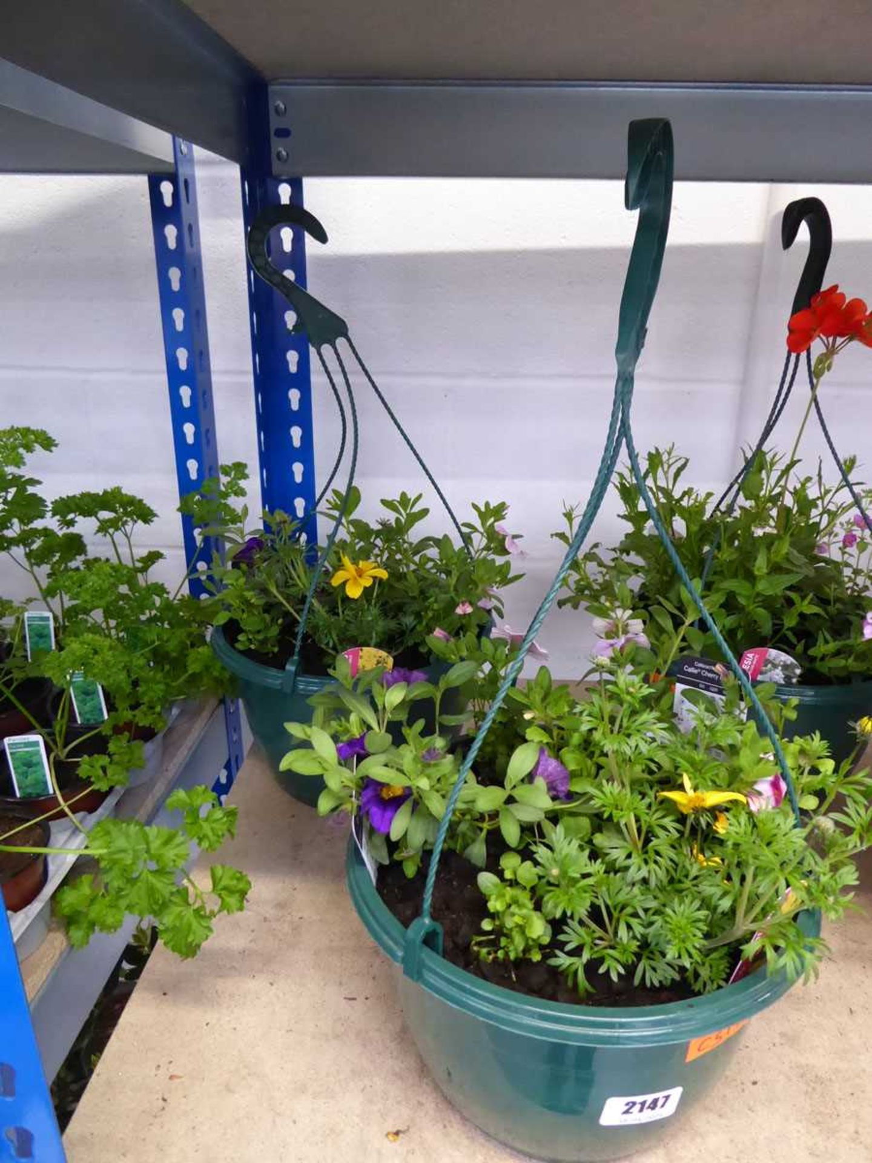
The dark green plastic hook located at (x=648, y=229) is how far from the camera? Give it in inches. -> Approx. 22.5 in.
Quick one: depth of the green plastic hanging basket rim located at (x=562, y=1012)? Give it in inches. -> Approx. 24.1 in.
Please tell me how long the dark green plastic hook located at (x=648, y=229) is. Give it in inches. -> Approx. 5.4 in.
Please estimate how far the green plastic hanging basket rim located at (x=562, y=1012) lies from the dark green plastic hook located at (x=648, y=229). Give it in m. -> Approx. 0.437 m.
